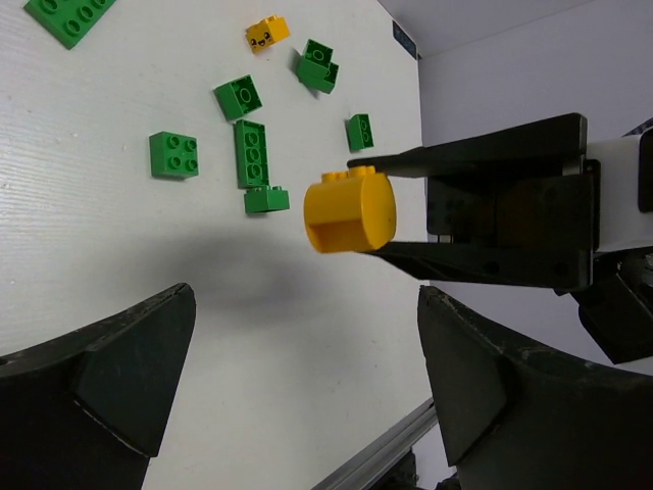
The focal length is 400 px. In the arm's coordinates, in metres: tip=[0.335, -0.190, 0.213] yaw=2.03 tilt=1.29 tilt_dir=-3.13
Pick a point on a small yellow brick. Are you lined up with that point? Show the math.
Small yellow brick: pixel (267, 34)
Where the gripper would land if lowered vertically: (61, 302)
Error right in the image ≈ 0.146 m
Error up in the image ≈ 0.270 m
Image right, in the arm's axes = (cos(yaw), sin(yaw)) = (cos(2.03), sin(2.03)) = (-0.443, 0.896)
Image up, in the arm's axes = (-sin(yaw), cos(yaw)) = (-0.896, -0.443)
Move = error right × image right + error up × image up = 0.146 × (-0.443, 0.896) + 0.270 × (-0.896, -0.443) = (-0.307, 0.011) m
Target = tip + move = (0.335, -0.190) + (-0.307, 0.011) = (0.028, -0.179) m
Distance to move = √((-0.307)² + 0.011²) = 0.307 m
Lined up (within 0.02 m)? 0.307 ≥ 0.02, so no
